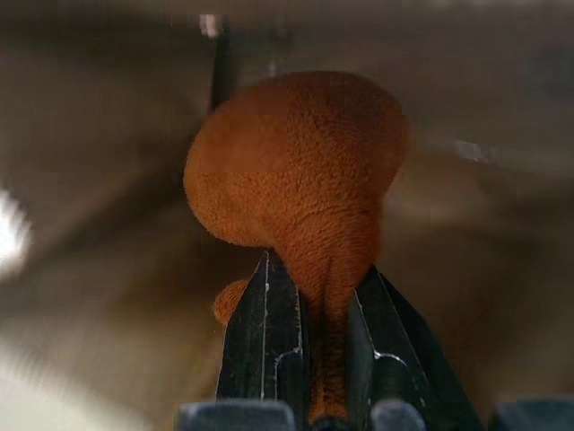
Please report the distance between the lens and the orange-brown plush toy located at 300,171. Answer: Around 0.073 m
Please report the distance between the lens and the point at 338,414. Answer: Around 0.071 m
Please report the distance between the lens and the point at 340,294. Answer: Around 0.070 m
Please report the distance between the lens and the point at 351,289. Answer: Around 0.070 m
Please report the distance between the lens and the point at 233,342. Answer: Around 0.064 m
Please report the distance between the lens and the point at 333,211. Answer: Around 0.070 m
